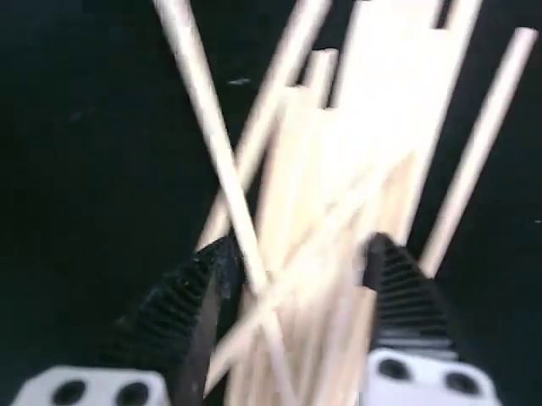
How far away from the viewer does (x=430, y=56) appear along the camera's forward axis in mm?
118

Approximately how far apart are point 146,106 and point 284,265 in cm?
6.8

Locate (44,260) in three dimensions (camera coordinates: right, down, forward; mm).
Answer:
(-76, 19, 125)

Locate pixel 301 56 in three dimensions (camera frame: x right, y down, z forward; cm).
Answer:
(0.7, -4.5, 11.7)

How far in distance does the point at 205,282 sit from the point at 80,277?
5.0 centimetres

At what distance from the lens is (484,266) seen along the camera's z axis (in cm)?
13.3

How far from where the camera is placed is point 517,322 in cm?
14.0

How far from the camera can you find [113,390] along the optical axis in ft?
0.23

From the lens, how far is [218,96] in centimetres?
11.8

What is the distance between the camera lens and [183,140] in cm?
11.9

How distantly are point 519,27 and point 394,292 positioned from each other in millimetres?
90

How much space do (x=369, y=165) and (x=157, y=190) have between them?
0.228 feet

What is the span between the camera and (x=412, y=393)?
7.1cm

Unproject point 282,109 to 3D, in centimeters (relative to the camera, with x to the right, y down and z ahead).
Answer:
(0.1, -3.0, 12.0)

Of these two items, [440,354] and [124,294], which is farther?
[124,294]

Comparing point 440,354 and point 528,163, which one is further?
point 528,163

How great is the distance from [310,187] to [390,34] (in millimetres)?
53

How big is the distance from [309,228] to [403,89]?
5.4cm

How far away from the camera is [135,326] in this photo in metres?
0.09

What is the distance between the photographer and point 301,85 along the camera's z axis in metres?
0.12

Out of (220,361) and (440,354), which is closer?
(440,354)
